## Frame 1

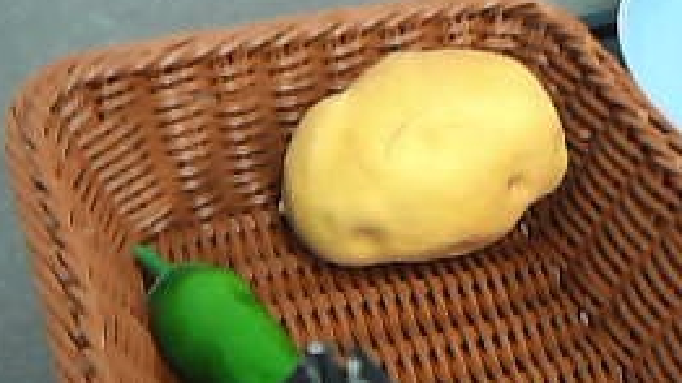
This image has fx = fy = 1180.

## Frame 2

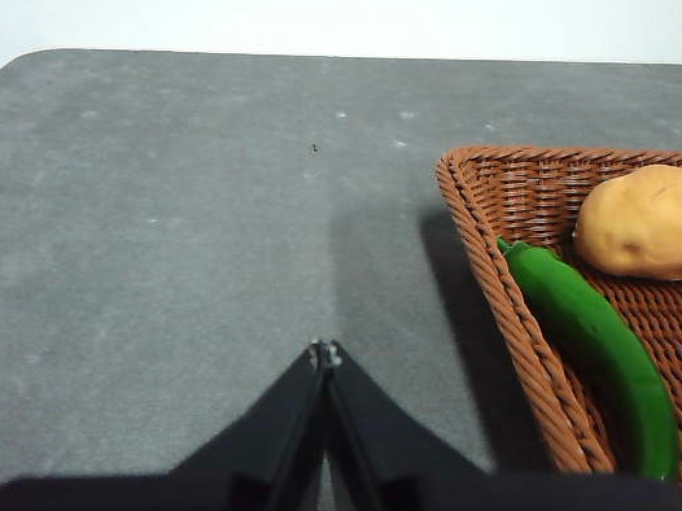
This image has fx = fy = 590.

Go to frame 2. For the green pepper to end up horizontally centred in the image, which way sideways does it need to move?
left
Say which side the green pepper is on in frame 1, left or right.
left
